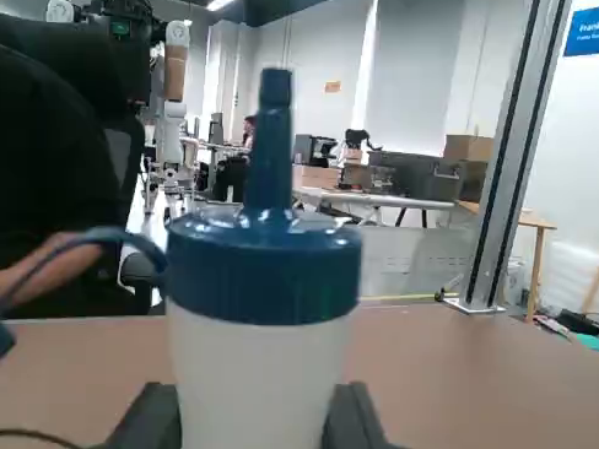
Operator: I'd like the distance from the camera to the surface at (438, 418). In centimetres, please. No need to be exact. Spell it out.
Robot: thirty-four centimetres
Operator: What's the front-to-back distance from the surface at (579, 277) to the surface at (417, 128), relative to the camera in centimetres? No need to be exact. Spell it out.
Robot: one hundred ninety-eight centimetres
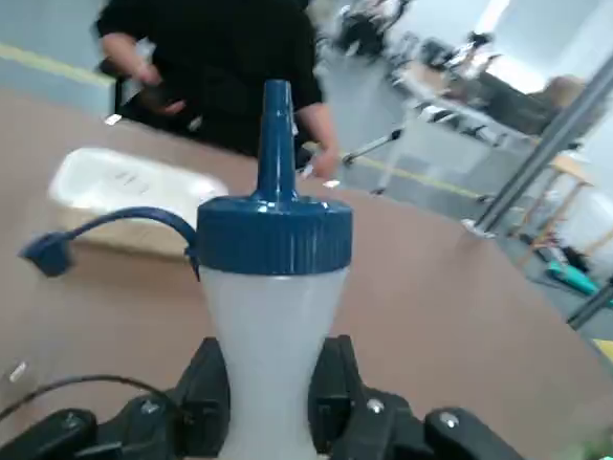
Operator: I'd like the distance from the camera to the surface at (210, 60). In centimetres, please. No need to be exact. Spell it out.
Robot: one hundred seven centimetres
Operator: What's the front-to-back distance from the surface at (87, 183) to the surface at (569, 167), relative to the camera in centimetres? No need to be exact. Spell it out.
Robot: two hundred six centimetres
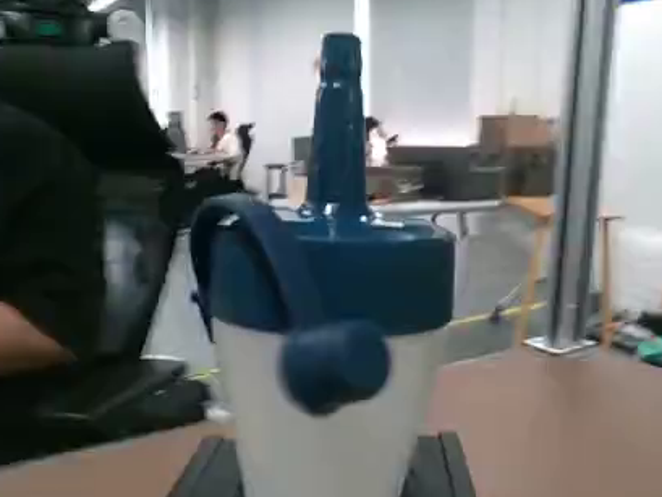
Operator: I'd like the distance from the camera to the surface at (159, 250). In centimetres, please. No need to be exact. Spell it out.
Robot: one hundred two centimetres
